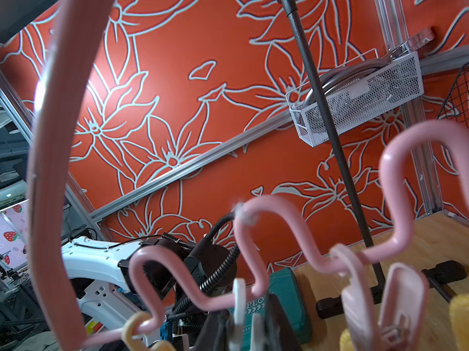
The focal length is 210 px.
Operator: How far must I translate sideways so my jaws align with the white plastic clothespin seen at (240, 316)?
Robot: 3 millimetres left
